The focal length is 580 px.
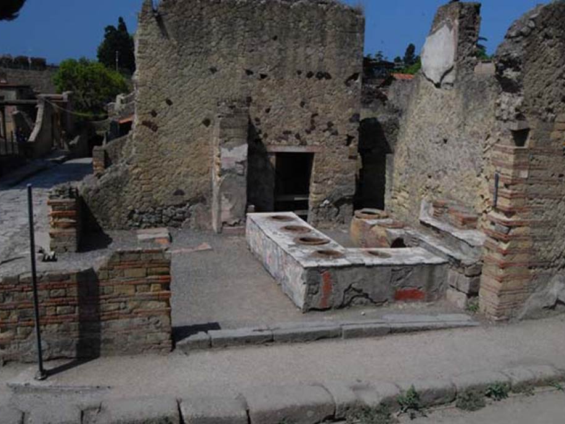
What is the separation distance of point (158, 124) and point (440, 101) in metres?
5.01

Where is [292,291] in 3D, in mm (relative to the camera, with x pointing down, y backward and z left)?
(991, -7238, -124)

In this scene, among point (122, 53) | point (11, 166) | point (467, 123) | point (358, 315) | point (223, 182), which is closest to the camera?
point (358, 315)

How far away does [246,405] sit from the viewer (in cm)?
458

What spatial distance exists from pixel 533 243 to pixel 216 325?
3.63 m

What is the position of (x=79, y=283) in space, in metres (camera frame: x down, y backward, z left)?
(0.63, -5.07, 1.78)

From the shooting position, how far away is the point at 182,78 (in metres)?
10.6

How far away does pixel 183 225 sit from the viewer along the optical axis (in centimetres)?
1101

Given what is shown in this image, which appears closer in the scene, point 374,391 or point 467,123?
point 374,391

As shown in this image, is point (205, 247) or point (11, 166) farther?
point (11, 166)

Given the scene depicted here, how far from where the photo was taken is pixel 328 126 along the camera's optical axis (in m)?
11.4

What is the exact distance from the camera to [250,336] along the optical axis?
227 inches

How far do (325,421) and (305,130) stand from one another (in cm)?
737

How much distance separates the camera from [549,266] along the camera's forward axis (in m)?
6.62

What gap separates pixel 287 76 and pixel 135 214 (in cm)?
388

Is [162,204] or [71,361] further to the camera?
[162,204]

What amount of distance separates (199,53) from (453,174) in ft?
16.6

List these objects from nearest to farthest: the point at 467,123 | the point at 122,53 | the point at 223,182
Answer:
the point at 467,123
the point at 223,182
the point at 122,53

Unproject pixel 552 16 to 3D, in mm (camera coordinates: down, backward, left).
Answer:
(-2134, -6288, -2944)

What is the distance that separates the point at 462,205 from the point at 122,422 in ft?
19.0

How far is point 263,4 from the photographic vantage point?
421 inches

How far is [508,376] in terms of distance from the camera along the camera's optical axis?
5251 millimetres

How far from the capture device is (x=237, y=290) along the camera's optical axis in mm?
7719
